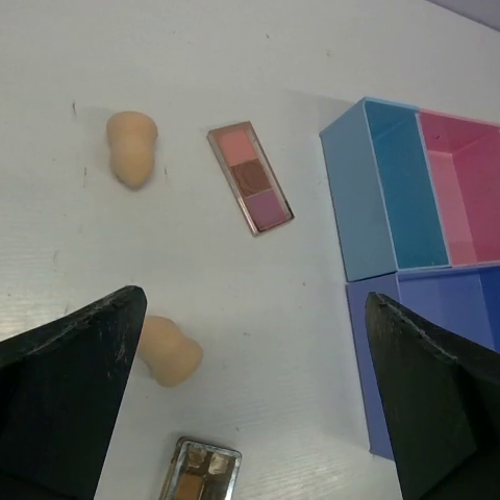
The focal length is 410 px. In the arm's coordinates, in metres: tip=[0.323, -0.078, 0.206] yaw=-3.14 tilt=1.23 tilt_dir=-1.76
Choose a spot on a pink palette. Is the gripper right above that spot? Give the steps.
Pink palette: at (234, 143)
Spot straight below the gripper: (147, 337)
Offset right in the image ≈ 0.066 m
Offset up in the image ≈ 0.183 m
Image right, in the arm's axes = (cos(yaw), sin(yaw)) = (cos(-3.14), sin(-3.14)) = (-1.000, -0.002)
Image up, in the arm's axes = (-sin(yaw), cos(yaw)) = (0.002, -1.000)
Move = offset right × image right + offset up × image up = 0.066 × (-1.000, -0.002) + 0.183 × (0.002, -1.000) = (-0.066, -0.183) m
Target = tip + move = (0.323, -0.078) + (-0.066, -0.183) = (0.257, -0.261) m
Distance to move = √((-0.066)² + (-0.183)²) = 0.195 m
Lined up (within 0.02 m)? 0.195 ≥ 0.02, so no
